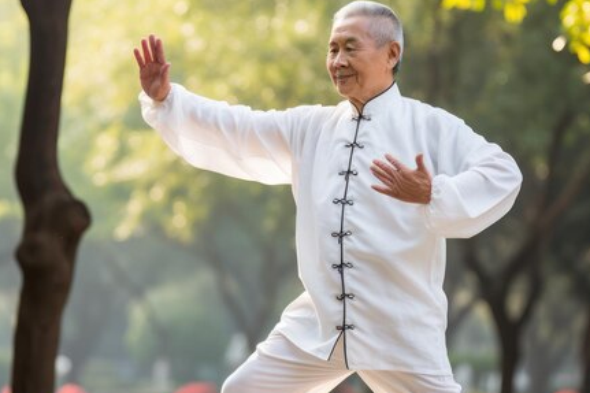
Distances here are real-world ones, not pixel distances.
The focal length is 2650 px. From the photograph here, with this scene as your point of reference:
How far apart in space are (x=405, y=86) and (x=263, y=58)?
2.35 meters

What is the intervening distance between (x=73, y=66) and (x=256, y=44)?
10.7 metres

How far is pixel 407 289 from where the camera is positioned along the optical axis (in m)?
10.2

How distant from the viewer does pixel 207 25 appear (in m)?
44.3

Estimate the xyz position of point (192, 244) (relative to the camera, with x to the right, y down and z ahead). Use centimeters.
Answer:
(-268, 125, 6911)

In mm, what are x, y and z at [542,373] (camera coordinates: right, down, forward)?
(7182, 5119, 76888)

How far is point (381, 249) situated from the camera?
10.2 metres

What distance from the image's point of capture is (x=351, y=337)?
1015 centimetres

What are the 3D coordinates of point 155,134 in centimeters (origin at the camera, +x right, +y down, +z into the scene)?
(-252, -111, 4779)

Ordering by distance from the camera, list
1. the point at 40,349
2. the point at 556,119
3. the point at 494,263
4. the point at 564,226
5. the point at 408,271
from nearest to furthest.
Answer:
1. the point at 408,271
2. the point at 40,349
3. the point at 556,119
4. the point at 564,226
5. the point at 494,263

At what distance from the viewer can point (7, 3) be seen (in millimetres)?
70207

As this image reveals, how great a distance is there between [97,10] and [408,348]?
40737 mm

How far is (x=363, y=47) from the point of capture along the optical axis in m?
10.4

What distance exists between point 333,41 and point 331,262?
887mm

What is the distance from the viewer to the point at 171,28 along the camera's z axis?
151 ft

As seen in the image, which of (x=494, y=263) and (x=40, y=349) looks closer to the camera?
(x=40, y=349)

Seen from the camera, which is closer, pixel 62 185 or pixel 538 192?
pixel 62 185

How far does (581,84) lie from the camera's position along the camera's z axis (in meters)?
40.4

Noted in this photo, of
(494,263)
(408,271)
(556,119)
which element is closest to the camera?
(408,271)

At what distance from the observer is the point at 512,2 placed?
2377 cm

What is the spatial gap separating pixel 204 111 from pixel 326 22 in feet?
99.8

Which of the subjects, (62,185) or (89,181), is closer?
(62,185)

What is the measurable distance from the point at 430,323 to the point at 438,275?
30 centimetres
